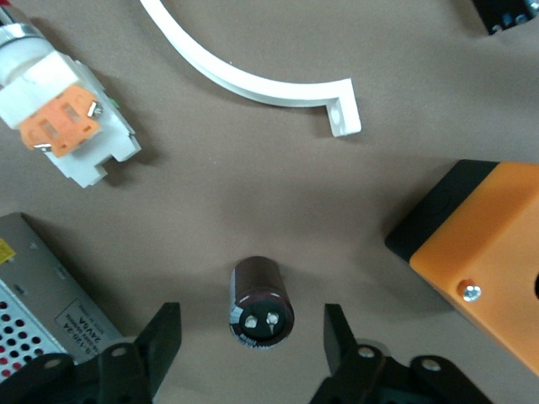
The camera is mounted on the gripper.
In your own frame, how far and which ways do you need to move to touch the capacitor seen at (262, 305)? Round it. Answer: right by 1 centimeter; up by 2 centimeters; back by 2 centimeters
